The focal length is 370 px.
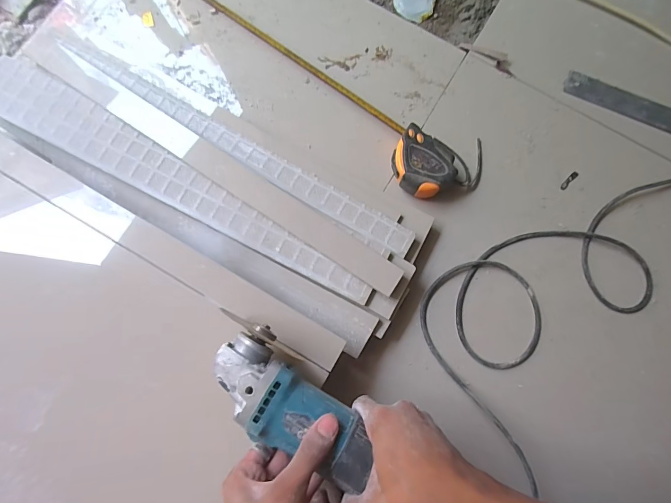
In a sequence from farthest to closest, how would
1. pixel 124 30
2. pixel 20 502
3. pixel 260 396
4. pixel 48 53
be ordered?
pixel 124 30 > pixel 48 53 > pixel 20 502 > pixel 260 396

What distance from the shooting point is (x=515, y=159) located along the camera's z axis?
0.534 meters

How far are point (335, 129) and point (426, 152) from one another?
14.4 cm

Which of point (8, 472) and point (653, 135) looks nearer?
point (8, 472)

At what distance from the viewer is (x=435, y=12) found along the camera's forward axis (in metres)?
0.614

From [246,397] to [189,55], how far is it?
51.0cm

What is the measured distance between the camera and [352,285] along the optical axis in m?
0.466

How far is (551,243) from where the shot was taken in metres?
0.513

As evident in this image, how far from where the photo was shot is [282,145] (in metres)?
0.538

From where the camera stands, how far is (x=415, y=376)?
0.501m

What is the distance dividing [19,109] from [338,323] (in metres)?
0.510

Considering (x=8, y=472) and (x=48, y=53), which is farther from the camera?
(x=48, y=53)

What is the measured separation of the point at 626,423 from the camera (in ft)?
1.620

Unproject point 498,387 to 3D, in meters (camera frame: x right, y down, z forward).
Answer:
(0.216, 0.180, 0.488)

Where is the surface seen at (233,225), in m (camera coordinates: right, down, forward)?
(-0.131, -0.035, 0.479)

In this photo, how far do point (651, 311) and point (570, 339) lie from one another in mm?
119

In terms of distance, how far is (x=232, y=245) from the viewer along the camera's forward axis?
0.478 m

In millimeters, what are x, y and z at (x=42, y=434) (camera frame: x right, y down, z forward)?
(-319, 198, 427)

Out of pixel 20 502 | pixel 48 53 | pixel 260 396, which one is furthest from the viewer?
pixel 48 53

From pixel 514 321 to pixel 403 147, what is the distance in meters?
0.285

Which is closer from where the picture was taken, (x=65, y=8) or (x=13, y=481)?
(x=13, y=481)

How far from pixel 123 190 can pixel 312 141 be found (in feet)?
0.864

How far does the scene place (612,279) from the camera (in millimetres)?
501
